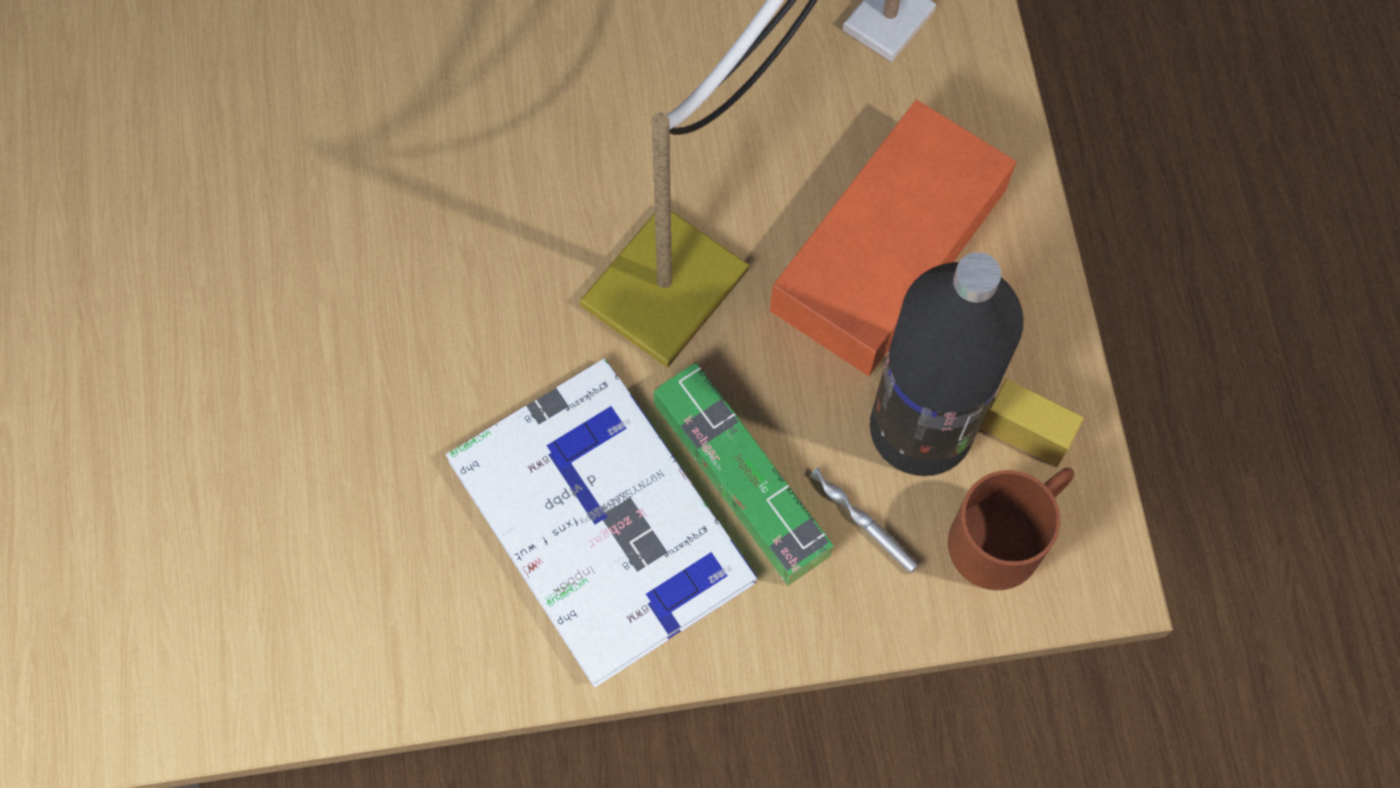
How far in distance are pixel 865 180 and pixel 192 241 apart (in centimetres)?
58.2

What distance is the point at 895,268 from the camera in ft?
4.924

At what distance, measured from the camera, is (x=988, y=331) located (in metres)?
1.256

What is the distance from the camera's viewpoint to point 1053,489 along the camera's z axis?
142.3 centimetres

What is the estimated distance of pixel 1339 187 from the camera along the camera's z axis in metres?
2.445

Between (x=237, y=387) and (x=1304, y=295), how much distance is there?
1.475 metres

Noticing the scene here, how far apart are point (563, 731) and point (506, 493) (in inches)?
30.76

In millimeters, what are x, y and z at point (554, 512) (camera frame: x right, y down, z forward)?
(-118, 96, 1466)

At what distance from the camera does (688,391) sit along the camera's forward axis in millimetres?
1484

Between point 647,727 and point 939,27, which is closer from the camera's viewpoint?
point 939,27

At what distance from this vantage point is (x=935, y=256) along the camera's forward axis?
4.938ft

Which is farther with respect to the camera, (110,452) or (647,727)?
(647,727)

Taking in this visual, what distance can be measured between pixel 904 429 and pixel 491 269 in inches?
15.46

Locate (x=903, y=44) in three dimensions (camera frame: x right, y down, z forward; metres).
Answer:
(0.183, -0.314, 1.628)

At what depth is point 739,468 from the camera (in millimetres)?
1461

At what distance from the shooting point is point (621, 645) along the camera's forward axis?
1.428 m

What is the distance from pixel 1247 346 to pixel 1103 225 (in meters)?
0.246

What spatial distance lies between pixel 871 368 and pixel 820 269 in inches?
3.66

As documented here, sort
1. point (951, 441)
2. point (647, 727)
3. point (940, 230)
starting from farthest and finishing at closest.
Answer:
point (647, 727) > point (940, 230) > point (951, 441)

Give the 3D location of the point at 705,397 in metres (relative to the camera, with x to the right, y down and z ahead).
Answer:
(0.004, 0.003, 1.482)

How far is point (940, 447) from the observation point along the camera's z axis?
142.8cm

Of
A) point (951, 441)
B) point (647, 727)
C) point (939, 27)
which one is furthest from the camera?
point (647, 727)
